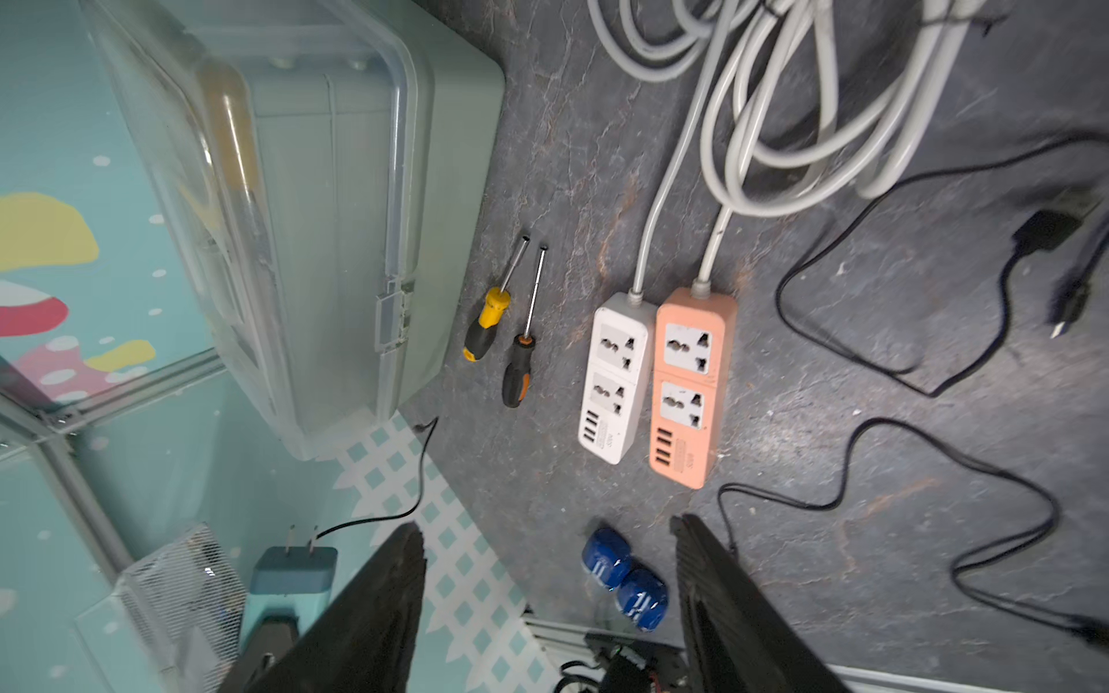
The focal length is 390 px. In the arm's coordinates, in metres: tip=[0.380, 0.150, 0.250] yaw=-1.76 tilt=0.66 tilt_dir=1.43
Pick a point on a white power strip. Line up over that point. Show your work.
White power strip: pixel (621, 342)
Going straight down, the gripper lands at: (767, 274)
Gap right in the picture ≈ -0.088 m
Gap up in the picture ≈ -0.067 m
Picture right, in the arm's axes = (cos(yaw), sin(yaw)) = (cos(-1.76), sin(-1.76)) = (-0.188, -0.982)
Picture up, in the arm's axes = (-sin(yaw), cos(yaw)) = (0.982, -0.188)
Move = gap right × picture right + gap up × picture up = -0.088 × (-0.188, -0.982) + (-0.067) × (0.982, -0.188) = (-0.049, 0.099) m
New position = tip + move = (0.380, 0.150) + (-0.049, 0.099) = (0.331, 0.249) m
Length of the move = √((-0.049)² + 0.099²) = 0.110 m
Lined up to begin with (within 0.02 m)? 0.110 ≥ 0.02, so no
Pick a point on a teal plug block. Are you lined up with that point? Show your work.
Teal plug block: pixel (294, 573)
Going straight down, the gripper lands at: (767, 274)
Gap right in the picture ≈ -0.163 m
Gap up in the picture ≈ -0.132 m
Picture right, in the arm's axes = (cos(yaw), sin(yaw)) = (cos(-1.76), sin(-1.76)) = (-0.188, -0.982)
Picture up, in the arm's axes = (-sin(yaw), cos(yaw)) = (0.982, -0.188)
Move = gap right × picture right + gap up × picture up = -0.163 × (-0.188, -0.982) + (-0.132) × (0.982, -0.188) = (-0.099, 0.185) m
New position = tip + move = (0.380, 0.150) + (-0.099, 0.185) = (0.281, 0.335) m
Length of the move = √((-0.099)² + 0.185²) = 0.210 m
Lined up (within 0.02 m)? 0.210 ≥ 0.02, so no
